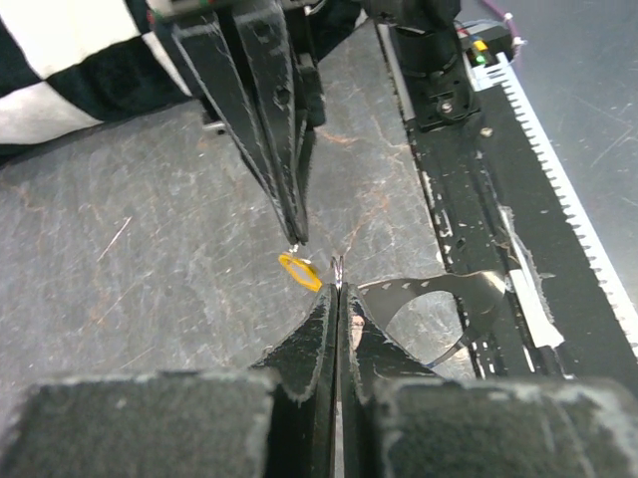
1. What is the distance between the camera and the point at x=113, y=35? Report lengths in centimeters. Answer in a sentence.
The point at x=113, y=35 is at a depth of 54.1 cm.
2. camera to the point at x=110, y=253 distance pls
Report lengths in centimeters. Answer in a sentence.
The point at x=110, y=253 sits 55.8 cm from the camera.
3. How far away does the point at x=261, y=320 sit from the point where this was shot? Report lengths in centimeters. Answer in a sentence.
Measured from the camera, the point at x=261, y=320 is 43.6 cm away.
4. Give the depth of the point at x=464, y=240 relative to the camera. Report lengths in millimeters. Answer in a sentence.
The point at x=464, y=240 is at a depth of 399 mm.
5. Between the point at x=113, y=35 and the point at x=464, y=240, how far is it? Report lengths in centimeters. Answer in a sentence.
The real-world distance between the point at x=464, y=240 and the point at x=113, y=35 is approximately 48.4 cm.
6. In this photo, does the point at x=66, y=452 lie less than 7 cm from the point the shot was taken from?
yep
